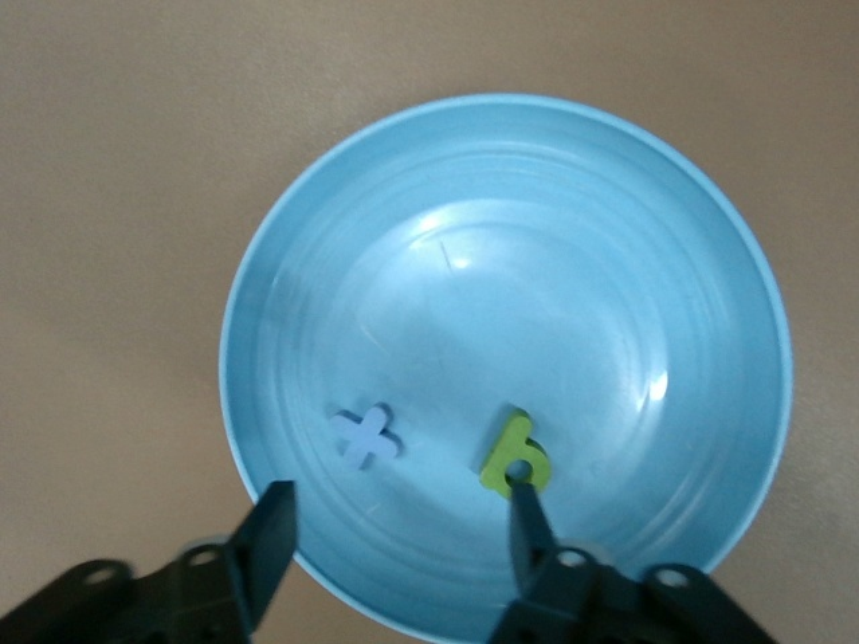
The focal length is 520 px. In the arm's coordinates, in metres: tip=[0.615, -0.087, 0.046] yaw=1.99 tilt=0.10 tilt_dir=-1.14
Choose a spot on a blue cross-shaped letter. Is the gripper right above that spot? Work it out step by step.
Blue cross-shaped letter: pixel (365, 436)
Where the gripper would land: (419, 472)
Error right in the picture: about -0.022 m
Error up in the picture: about 0.015 m
Picture right, in the arm's axes = (cos(yaw), sin(yaw)) = (cos(1.99), sin(1.99)) = (-0.407, 0.913)
Picture up, in the arm's axes = (-sin(yaw), cos(yaw)) = (-0.913, -0.407)
Move = error right * picture right + error up * picture up = -0.022 * (-0.407, 0.913) + 0.015 * (-0.913, -0.407) = (-0.005, -0.026) m
New position = tip + move = (0.615, -0.087) + (-0.005, -0.026) = (0.610, -0.113) m
Length of the move = sqrt((-0.005)^2 + (-0.026)^2) = 0.026 m
Lined up (within 0.02 m)? 0.026 >= 0.02, so no
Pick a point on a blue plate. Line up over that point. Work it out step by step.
Blue plate: pixel (497, 254)
Where the gripper would land: (419, 472)
Error right in the picture: about 0.031 m
Error up in the picture: about 0.086 m
Picture right, in the arm's axes = (cos(yaw), sin(yaw)) = (cos(1.99), sin(1.99)) = (-0.407, 0.913)
Picture up, in the arm's axes = (-sin(yaw), cos(yaw)) = (-0.913, -0.407)
Move = error right * picture right + error up * picture up = 0.031 * (-0.407, 0.913) + 0.086 * (-0.913, -0.407) = (-0.091, -0.007) m
New position = tip + move = (0.615, -0.087) + (-0.091, -0.007) = (0.524, -0.094) m
Length of the move = sqrt((-0.091)^2 + (-0.007)^2) = 0.091 m
Already lined up (within 0.02 m)? 0.091 >= 0.02, so no
